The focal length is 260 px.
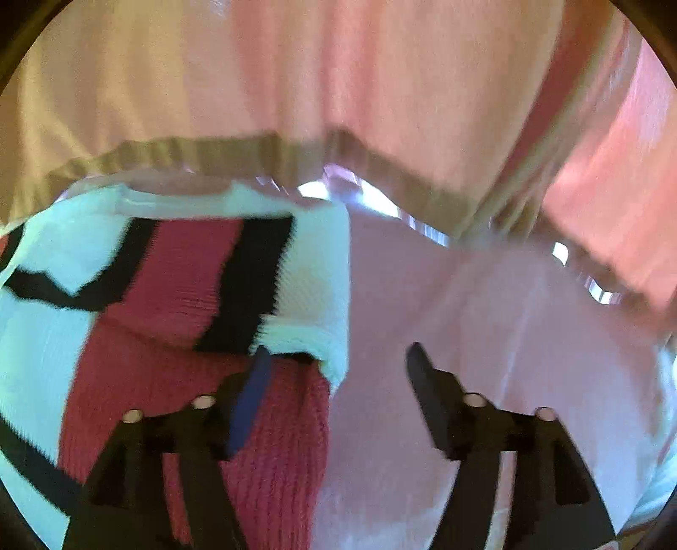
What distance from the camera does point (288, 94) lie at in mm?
205

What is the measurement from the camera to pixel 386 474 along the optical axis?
0.516 feet

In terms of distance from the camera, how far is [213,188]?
28.6 centimetres

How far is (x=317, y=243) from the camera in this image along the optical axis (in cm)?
24.7

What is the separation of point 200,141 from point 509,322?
427 millimetres

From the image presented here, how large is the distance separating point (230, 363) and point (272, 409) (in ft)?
0.14

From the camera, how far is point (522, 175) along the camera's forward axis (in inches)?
8.59

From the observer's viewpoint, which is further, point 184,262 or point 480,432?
point 184,262

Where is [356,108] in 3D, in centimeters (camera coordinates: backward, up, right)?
(-21.8, 17.3, 1.9)

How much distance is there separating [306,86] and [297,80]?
12 mm

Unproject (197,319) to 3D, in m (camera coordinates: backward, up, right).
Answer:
(-0.178, -0.028, -0.105)

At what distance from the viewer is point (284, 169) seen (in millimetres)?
281

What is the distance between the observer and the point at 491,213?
278 mm

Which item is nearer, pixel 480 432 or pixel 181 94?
pixel 480 432

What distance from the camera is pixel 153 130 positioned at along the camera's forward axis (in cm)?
21.6

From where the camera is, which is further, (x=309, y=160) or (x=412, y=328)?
(x=309, y=160)

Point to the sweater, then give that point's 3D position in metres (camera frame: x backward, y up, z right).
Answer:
[178, 296], at (-0.188, -0.012, -0.131)

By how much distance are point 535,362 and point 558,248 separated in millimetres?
245
